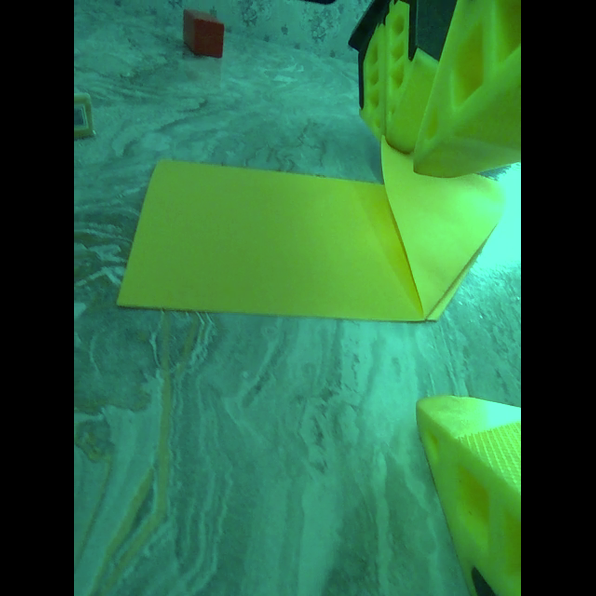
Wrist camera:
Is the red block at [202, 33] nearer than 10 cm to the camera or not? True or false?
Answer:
false
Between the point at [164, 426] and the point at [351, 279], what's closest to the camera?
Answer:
point at [164, 426]
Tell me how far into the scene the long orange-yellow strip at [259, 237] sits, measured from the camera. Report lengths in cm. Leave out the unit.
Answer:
14.2
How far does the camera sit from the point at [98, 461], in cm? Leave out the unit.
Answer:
7.1
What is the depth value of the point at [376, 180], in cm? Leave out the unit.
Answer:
21.3
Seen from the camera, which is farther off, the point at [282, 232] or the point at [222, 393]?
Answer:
point at [282, 232]
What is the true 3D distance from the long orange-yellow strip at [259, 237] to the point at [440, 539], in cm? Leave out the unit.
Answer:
10.8
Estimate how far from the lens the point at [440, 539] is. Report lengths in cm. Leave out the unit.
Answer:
7.3
